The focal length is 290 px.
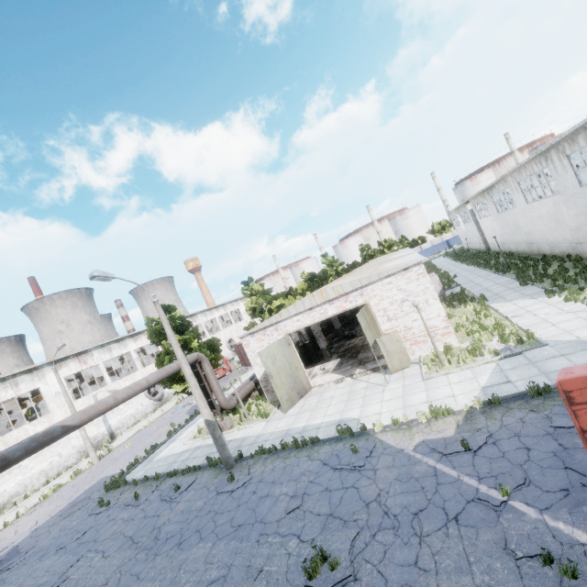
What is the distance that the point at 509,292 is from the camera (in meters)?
20.8

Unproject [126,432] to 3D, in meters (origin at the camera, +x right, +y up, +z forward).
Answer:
(-17.88, -14.85, 31.36)

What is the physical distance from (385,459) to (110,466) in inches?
882

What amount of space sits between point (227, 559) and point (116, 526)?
803 centimetres

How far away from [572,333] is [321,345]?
50.9 ft

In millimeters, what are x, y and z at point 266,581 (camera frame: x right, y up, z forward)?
(-667, -7114, 7238)

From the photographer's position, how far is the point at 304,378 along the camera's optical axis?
18.9 m

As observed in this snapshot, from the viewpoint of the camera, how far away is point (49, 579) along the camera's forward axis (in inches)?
451

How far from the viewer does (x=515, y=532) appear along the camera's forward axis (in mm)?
5871

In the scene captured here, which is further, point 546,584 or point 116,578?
point 116,578

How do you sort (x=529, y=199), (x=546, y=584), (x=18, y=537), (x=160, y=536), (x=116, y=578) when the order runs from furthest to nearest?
1. (x=529, y=199)
2. (x=18, y=537)
3. (x=160, y=536)
4. (x=116, y=578)
5. (x=546, y=584)

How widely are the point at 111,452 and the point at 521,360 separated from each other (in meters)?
31.2

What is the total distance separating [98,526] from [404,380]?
53.4 feet

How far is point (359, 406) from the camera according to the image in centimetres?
1400

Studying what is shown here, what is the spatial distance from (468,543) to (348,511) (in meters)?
3.17

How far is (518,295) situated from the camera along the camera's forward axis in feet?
63.1

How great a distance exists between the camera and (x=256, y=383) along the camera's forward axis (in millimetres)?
23000

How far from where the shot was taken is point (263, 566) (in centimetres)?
776

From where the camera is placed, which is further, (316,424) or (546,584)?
(316,424)

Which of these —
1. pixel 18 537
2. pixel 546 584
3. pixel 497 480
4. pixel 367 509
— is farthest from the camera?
pixel 18 537

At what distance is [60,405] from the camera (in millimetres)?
27938

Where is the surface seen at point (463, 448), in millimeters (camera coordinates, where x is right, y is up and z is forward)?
(4964, -4535, 8562)

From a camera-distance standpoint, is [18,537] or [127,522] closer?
[127,522]
